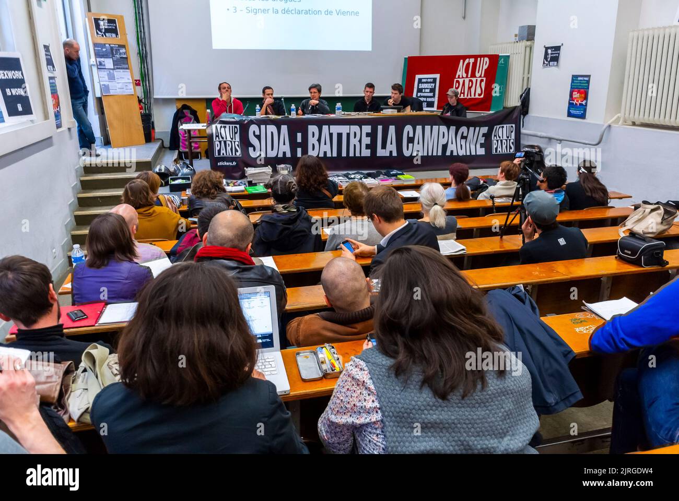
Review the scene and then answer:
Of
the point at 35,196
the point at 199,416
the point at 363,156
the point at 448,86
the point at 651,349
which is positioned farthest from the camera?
the point at 448,86

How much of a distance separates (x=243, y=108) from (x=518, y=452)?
7.68 meters

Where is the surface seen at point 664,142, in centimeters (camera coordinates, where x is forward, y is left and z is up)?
(625, -405, 135)

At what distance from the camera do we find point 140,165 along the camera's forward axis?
21.8 feet

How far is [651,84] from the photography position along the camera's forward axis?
6387mm

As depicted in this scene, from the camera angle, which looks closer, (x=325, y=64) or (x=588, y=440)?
(x=588, y=440)

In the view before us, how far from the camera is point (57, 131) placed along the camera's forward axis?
5109 mm

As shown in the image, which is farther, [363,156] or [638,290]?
[363,156]

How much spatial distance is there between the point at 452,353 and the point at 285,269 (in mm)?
1874

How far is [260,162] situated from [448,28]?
6.28m

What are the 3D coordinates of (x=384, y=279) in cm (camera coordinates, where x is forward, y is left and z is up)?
(136, -12, -8)

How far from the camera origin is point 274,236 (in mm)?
3330

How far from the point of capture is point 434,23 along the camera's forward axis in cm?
1028

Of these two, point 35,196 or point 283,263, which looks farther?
point 35,196

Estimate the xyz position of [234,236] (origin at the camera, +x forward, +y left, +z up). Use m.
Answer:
(2.34, 0.49, 0.07)

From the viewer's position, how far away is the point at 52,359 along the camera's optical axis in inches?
66.8

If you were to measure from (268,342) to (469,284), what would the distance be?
89 cm

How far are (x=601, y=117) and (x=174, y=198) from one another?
598cm

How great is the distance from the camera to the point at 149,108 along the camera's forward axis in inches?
354

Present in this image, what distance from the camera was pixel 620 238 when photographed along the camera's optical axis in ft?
9.96

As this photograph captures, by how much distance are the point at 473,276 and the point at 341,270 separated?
1208mm

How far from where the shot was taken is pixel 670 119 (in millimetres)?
6195

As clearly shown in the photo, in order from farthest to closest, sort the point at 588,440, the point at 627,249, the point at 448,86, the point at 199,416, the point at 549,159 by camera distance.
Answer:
the point at 448,86, the point at 549,159, the point at 627,249, the point at 588,440, the point at 199,416
